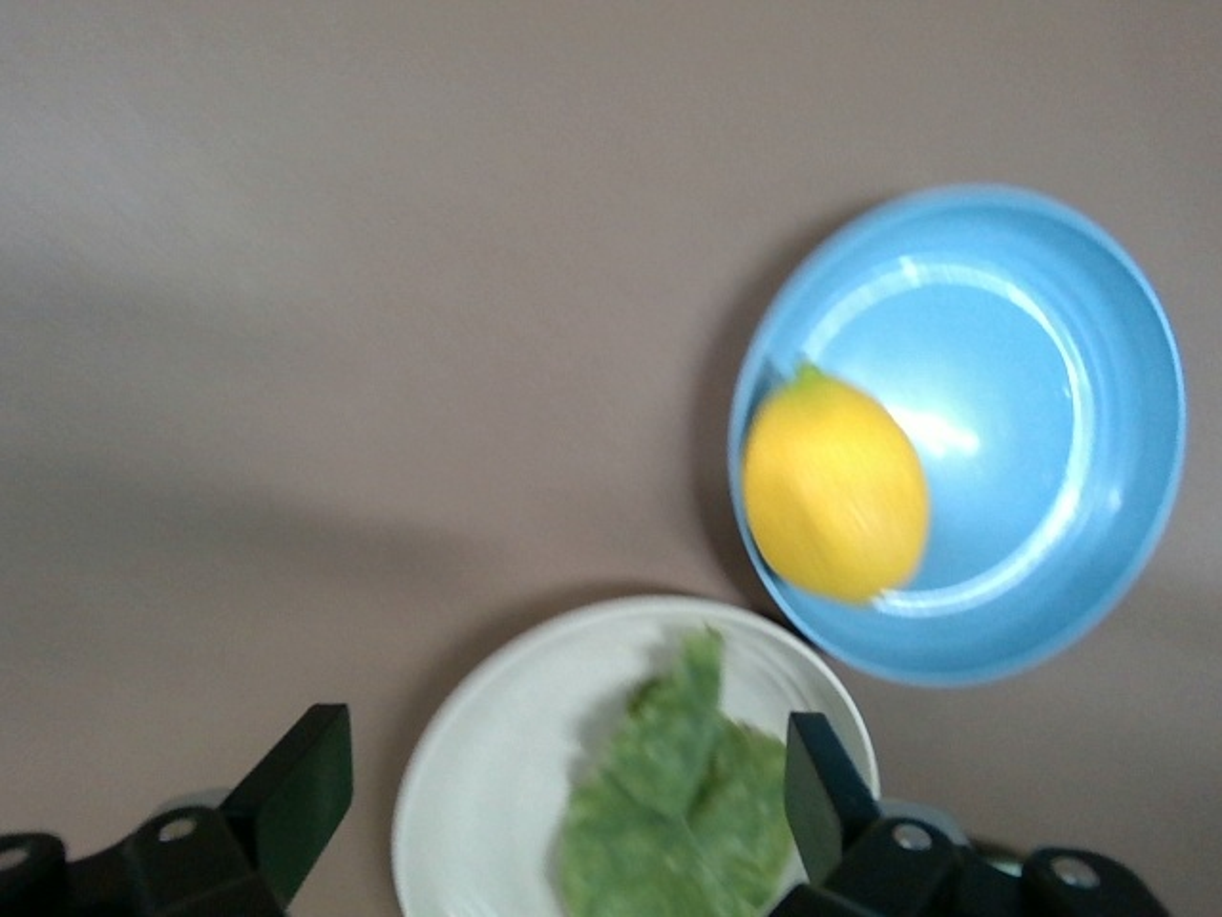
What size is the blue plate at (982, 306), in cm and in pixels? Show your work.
Actual span ≈ 19.4 cm
Edge pixels: (957, 188), (957, 682)
Span in pixels = 682 − 188 = 494 px
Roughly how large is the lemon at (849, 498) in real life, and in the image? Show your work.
Actual span ≈ 6.8 cm
Edge pixels: (745, 445), (927, 537)
Span in pixels = √((927 − 745)² + (537 − 445)²) = 204 px
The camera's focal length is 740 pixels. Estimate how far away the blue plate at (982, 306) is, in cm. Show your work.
Depth = focal length × actual span / span in pixels = 740 × 19.4 / 494 = 29.1 cm
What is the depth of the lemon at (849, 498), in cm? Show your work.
Depth = focal length × actual span / span in pixels = 740 × 6.8 / 204 = 24.7 cm
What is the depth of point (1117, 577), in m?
0.305
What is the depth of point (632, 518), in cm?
30.1
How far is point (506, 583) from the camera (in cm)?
29.6
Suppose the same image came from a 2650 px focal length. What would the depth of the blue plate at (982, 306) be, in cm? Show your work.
Depth = focal length × actual span / span in pixels = 2650 × 19.4 / 494 = 104.1 cm
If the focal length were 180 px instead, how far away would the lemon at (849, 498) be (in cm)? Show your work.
Depth = focal length × actual span / span in pixels = 180 × 6.8 / 204 = 6.0 cm
